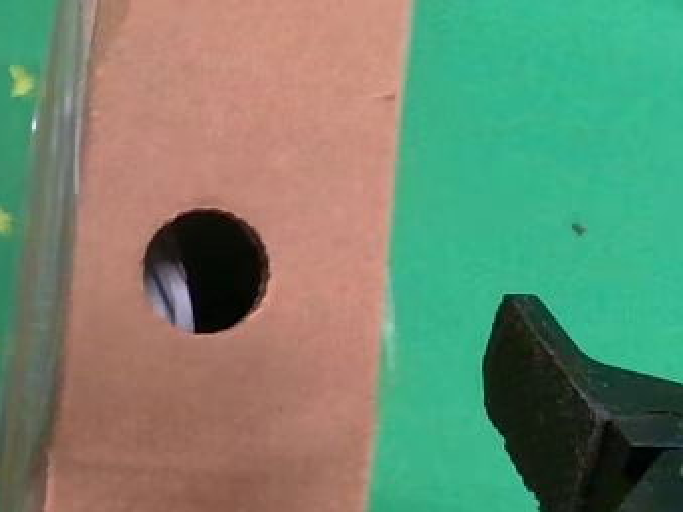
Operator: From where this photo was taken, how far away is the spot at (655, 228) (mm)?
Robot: 447
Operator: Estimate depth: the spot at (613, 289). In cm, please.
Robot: 43.9
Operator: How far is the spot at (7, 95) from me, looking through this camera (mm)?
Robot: 354
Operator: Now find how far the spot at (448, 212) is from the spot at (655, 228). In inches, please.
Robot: 4.0
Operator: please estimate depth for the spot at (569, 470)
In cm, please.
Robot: 13.0
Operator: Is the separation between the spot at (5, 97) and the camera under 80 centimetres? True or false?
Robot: true
